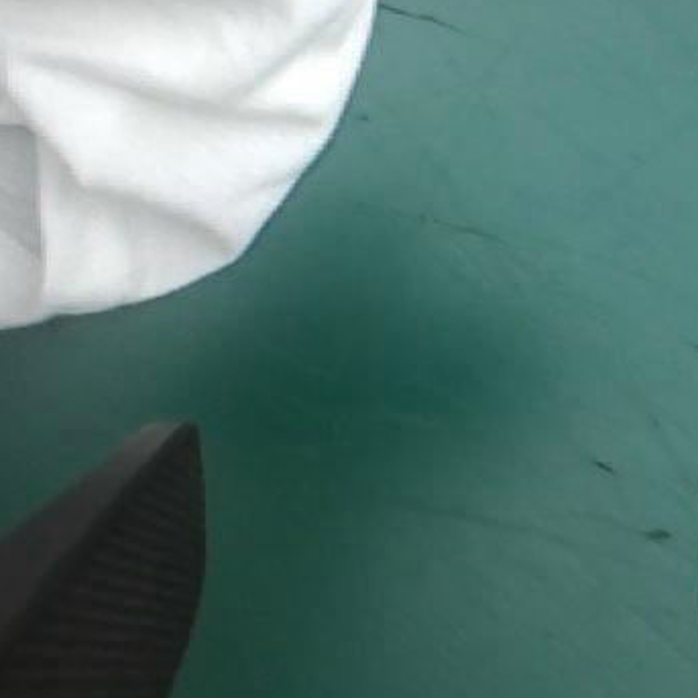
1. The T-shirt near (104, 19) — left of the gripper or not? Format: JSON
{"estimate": true}
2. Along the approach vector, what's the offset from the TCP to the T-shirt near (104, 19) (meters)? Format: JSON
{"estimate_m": 0.075}
